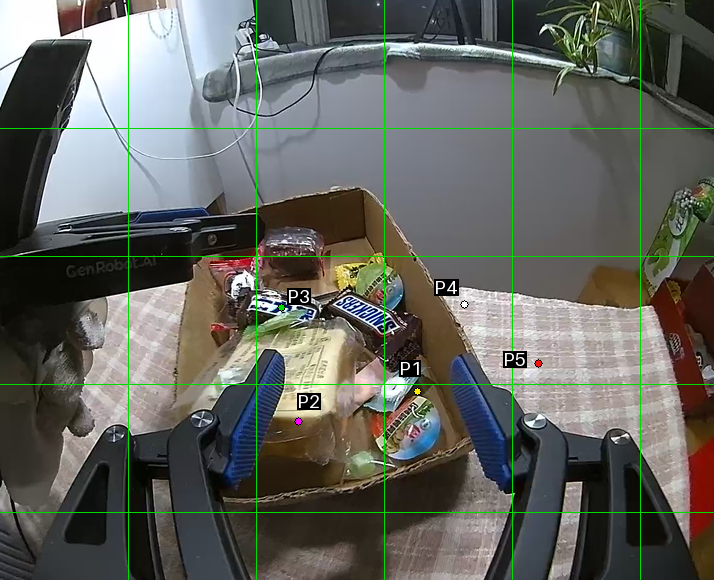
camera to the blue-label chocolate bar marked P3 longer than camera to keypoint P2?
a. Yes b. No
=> a. Yes
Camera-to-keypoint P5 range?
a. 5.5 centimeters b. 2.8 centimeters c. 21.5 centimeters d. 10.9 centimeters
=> c. 21.5 centimeters
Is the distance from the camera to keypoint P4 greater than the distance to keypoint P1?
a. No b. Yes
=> b. Yes
